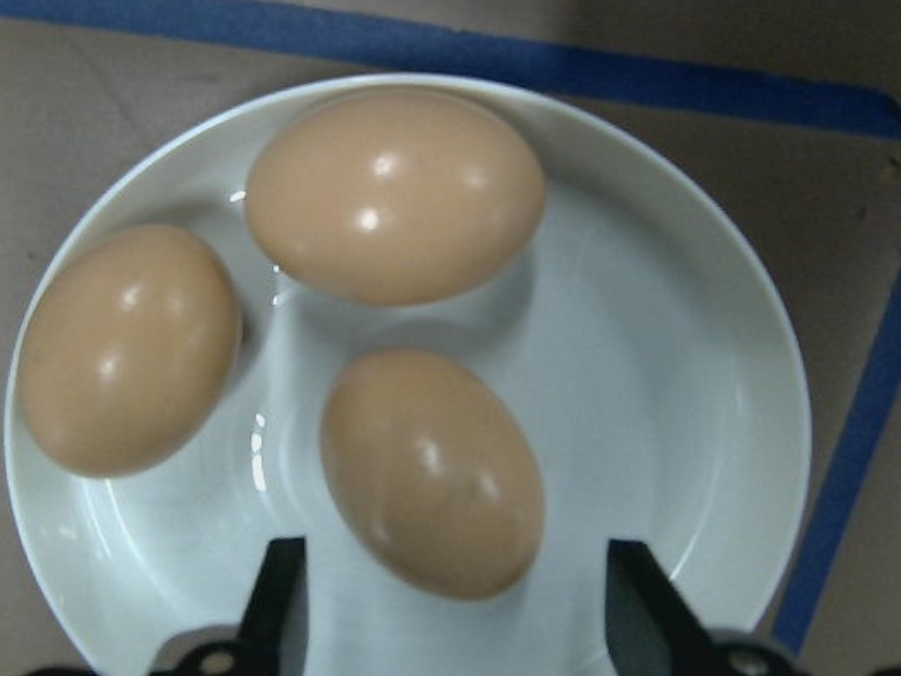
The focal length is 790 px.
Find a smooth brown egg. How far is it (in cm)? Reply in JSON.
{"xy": [435, 483], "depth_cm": 16.2}
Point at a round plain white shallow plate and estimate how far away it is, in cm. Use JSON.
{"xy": [636, 346], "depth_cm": 18.0}
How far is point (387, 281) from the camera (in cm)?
15.1
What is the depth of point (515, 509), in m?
0.17
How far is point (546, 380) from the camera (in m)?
0.18
